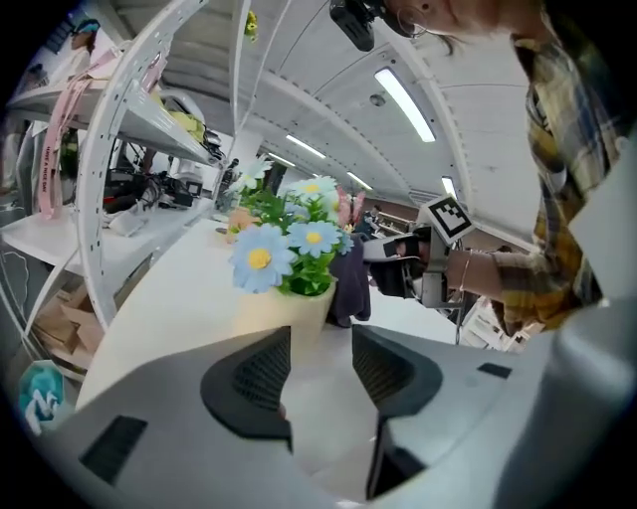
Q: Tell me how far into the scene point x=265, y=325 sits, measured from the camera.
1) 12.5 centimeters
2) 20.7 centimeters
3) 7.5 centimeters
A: 1
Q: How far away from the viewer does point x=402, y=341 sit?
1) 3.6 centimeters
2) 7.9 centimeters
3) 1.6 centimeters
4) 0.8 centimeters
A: 2
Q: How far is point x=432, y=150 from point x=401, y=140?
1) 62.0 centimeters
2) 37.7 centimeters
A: 1
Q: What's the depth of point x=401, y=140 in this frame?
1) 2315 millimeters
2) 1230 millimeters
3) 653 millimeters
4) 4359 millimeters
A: 1
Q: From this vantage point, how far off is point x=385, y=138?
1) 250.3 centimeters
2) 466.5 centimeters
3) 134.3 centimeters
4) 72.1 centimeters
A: 1
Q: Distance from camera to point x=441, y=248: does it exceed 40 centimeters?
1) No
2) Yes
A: 1
